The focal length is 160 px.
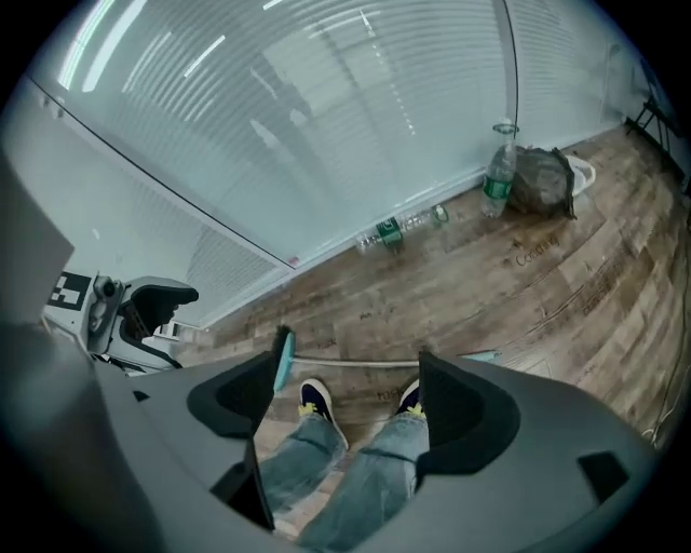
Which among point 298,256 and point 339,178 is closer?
point 339,178

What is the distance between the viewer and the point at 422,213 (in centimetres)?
57.9

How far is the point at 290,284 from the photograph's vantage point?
76.7cm

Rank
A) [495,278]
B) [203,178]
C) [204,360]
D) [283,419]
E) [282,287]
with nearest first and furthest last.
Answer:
[203,178] < [495,278] < [283,419] < [282,287] < [204,360]

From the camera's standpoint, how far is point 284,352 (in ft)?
1.92

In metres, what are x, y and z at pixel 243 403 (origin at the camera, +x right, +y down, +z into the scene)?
(-0.041, 0.054, 0.051)

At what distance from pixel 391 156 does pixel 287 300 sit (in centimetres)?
69.9

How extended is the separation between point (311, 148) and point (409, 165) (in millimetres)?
309

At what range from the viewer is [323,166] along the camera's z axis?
0.41 metres

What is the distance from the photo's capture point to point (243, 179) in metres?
0.37

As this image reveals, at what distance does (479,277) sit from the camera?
1.347 feet

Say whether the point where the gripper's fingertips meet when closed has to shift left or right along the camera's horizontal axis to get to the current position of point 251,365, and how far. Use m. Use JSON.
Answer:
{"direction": "left", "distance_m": 0.033}

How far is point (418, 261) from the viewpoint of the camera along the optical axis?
0.53 meters

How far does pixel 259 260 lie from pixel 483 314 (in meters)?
0.81

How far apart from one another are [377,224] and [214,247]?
62.8 centimetres

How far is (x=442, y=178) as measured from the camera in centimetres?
49.8

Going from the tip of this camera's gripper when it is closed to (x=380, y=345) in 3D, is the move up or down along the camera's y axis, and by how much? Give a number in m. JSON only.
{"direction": "down", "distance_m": 0.169}

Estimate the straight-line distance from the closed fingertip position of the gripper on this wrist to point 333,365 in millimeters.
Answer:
491

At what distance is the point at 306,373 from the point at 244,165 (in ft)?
2.29

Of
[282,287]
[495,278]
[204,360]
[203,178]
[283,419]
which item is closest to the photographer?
[203,178]

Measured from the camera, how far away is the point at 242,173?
0.36 m

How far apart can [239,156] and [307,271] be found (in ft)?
1.73

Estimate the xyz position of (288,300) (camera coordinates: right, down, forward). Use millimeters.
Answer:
(-253, 125, 731)

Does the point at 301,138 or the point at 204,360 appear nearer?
the point at 301,138

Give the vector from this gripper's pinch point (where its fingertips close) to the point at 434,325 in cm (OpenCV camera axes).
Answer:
(27.2, 9.8, 32.1)

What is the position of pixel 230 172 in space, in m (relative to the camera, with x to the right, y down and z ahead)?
(-0.299, -0.270, 0.341)

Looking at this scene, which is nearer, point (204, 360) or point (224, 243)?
point (224, 243)
